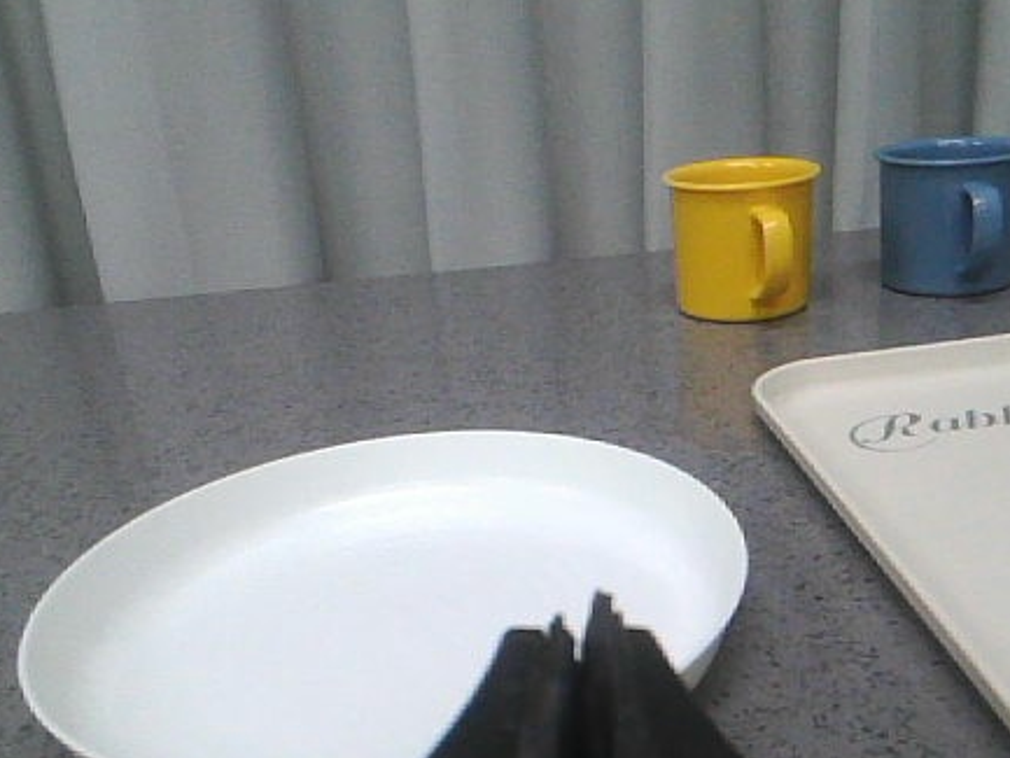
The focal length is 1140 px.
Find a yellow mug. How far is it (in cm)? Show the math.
Pixel: (745, 236)
Endpoints: (675, 240), (812, 240)
Size in pixels = 812 - 675 = 137 px
Actual size: about 6.7 cm
Distance = focal length * actual size / size in pixels = 1140 * 6.7 / 137 = 55.8 cm
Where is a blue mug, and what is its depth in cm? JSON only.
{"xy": [955, 215], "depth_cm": 55.7}
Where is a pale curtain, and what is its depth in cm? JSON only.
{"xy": [351, 106], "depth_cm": 69.3}
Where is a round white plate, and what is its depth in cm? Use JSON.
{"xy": [257, 644], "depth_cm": 31.3}
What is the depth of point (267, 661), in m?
0.305
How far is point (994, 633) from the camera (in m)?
0.284
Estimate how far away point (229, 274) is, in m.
0.705
